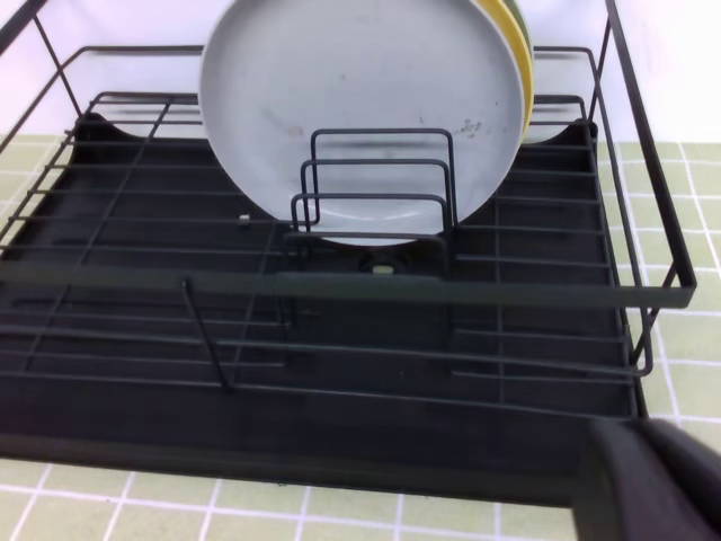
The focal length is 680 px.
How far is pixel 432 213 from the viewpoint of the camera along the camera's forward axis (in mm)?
421

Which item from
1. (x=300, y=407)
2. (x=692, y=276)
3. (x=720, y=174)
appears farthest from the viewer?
(x=720, y=174)

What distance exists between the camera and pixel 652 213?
461mm

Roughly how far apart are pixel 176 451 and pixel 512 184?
28.2cm

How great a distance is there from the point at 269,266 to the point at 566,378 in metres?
0.193

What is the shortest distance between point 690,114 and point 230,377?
37.1 cm

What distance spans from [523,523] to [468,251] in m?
0.176

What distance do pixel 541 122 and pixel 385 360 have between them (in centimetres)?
21.9

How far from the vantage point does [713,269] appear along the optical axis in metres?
0.424

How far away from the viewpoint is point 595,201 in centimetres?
44.9

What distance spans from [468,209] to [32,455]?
0.277 m

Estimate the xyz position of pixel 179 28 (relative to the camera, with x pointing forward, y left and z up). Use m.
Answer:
(0.499, 0.122, 0.189)

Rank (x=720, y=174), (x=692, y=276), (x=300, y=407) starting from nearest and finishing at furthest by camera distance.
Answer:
(x=692, y=276)
(x=300, y=407)
(x=720, y=174)

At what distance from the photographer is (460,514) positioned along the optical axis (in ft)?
1.070

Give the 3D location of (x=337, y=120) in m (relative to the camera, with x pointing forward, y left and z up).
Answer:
(0.393, 0.006, 0.098)

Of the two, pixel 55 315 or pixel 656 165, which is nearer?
pixel 656 165

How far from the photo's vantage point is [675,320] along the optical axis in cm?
39.9

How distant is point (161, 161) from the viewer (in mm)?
525

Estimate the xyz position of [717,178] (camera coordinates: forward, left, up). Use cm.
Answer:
(48.1, -25.6, 7.8)

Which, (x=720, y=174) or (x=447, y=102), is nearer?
(x=447, y=102)

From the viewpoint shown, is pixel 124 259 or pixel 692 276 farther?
pixel 124 259

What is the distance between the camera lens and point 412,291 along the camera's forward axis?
0.275 meters

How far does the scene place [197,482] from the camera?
1.134 feet
